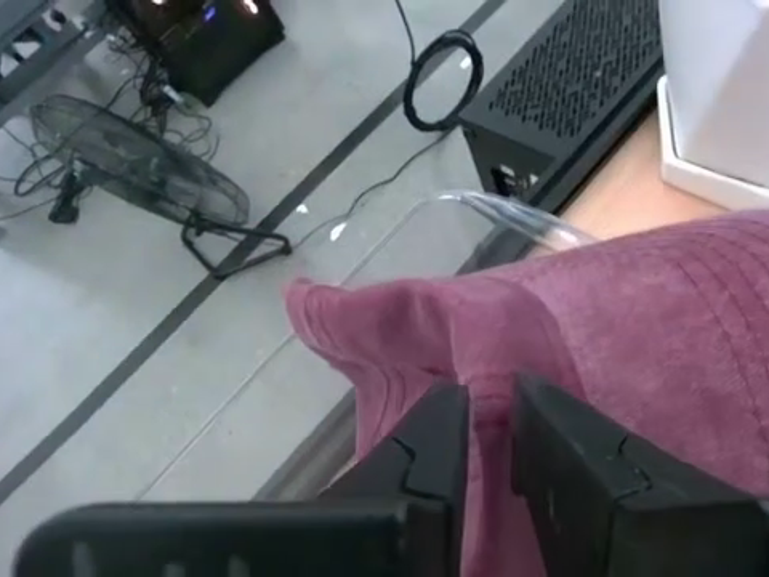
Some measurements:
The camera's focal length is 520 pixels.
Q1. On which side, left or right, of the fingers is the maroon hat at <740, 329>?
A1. My answer: right.

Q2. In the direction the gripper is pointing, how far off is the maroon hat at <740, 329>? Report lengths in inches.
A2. Around 0.5 in forward.

